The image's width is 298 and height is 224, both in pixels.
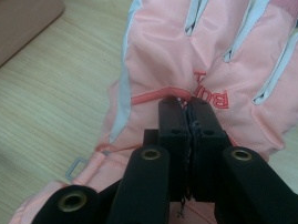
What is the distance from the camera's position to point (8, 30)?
0.280m

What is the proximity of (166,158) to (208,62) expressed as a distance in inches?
2.78

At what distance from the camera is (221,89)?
129 millimetres

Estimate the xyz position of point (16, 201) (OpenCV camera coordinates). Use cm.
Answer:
(-11.7, 8.0, 22.0)

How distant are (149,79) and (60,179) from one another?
156 millimetres

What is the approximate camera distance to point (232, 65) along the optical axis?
128mm

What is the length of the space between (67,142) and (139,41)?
0.542ft

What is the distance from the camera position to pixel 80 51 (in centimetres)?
30.7

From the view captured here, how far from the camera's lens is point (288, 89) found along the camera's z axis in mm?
120

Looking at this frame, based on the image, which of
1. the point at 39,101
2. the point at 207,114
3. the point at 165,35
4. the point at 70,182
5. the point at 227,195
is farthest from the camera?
the point at 39,101

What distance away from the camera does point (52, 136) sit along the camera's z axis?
25.0 centimetres

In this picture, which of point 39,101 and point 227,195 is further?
point 39,101

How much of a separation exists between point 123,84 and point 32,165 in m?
0.162

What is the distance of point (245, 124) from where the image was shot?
12.1 cm

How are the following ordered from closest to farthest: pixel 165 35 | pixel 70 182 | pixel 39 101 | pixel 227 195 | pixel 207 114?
1. pixel 227 195
2. pixel 207 114
3. pixel 165 35
4. pixel 70 182
5. pixel 39 101

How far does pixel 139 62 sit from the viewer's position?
121mm

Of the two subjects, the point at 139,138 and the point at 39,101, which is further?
the point at 39,101

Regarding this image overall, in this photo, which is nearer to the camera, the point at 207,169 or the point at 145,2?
the point at 207,169

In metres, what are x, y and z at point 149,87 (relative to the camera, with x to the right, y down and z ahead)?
(0.000, -0.013, 0.121)

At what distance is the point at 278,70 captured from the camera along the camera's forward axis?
0.125m

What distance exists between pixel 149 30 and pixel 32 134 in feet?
0.627

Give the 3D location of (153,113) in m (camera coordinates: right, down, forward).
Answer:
(0.002, 0.001, 0.120)

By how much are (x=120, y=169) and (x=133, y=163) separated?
1.81 inches
